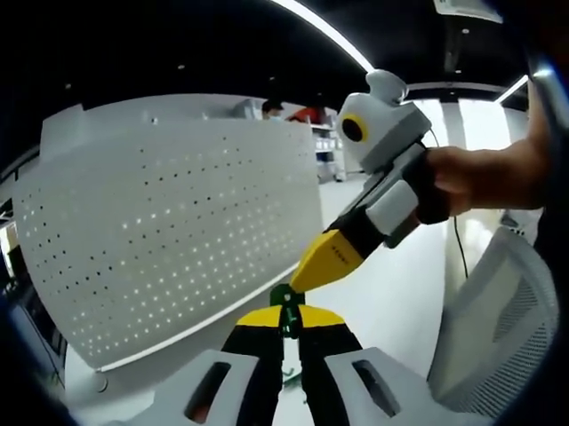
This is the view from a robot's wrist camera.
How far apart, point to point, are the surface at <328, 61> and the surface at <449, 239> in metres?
3.55 m
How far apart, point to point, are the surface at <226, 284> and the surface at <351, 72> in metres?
4.35 m
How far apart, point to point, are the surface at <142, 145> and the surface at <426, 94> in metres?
5.80 m
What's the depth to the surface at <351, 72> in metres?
2.94 m
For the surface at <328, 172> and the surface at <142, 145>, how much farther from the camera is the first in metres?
3.73 m
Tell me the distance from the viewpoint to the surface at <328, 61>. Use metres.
2.49 m
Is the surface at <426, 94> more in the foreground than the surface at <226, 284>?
nope
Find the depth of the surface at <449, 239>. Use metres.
0.42 m
